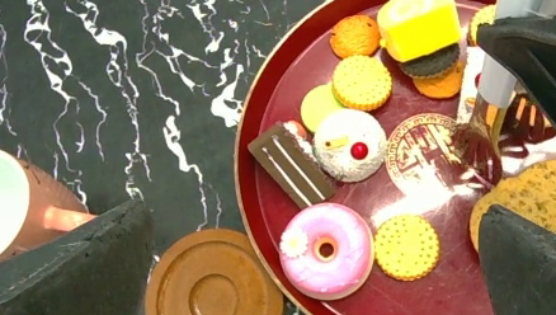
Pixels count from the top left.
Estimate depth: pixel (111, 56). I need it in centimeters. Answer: 51.1 cm
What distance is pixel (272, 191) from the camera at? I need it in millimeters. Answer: 438 mm
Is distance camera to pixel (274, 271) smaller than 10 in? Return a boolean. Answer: False
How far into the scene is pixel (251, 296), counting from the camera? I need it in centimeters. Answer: 41.8 cm
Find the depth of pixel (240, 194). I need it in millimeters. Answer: 421 mm
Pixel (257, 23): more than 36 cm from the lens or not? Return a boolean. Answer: True
